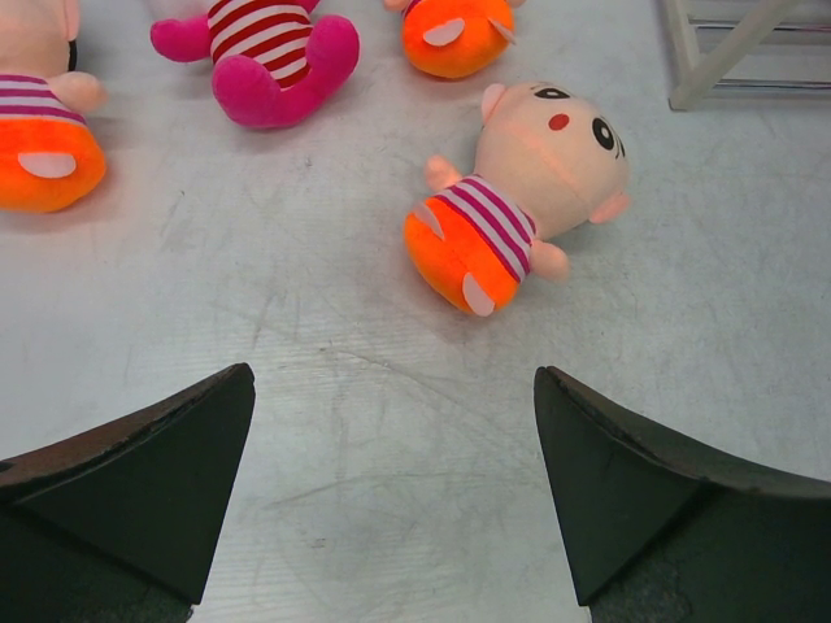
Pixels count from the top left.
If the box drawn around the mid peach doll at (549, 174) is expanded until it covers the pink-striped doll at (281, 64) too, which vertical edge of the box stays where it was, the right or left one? right
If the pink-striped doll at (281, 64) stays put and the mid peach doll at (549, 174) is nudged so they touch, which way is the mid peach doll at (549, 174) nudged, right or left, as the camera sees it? left
